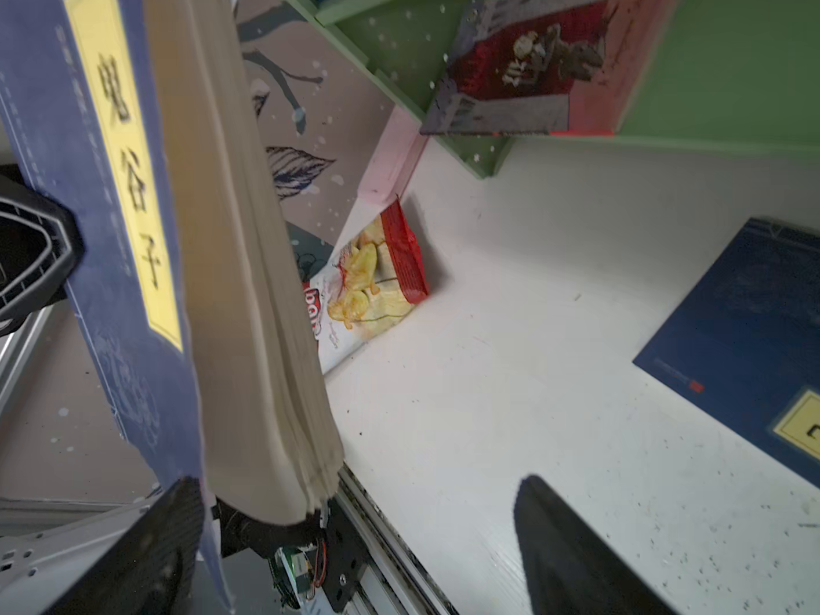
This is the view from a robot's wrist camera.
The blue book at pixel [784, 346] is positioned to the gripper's right.
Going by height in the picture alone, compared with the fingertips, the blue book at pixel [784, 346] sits higher.
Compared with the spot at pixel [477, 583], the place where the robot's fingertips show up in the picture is higher.
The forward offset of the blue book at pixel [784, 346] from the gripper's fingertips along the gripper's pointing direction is 14.2 cm.
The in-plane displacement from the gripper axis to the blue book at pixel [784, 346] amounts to 26.9 cm right and 6.1 cm down.
